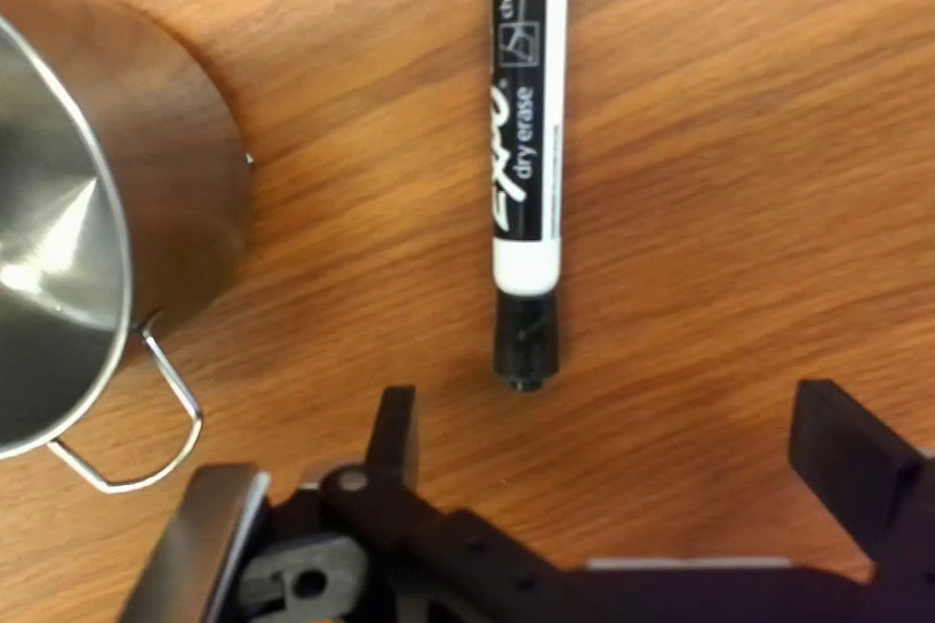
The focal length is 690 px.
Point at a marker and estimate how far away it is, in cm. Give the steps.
Position in the image: (528, 156)
Endpoints: (491, 188), (561, 189)
Size in pixels = sqrt((561 - 491)^2 + (189 - 188)^2) = 70 px
True size: about 1.8 cm
Distance = focal length * true size / size in pixels = 690 * 1.8 / 70 = 17.7 cm
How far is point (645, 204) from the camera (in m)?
0.189
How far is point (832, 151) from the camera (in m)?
0.181
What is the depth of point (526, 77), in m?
0.166
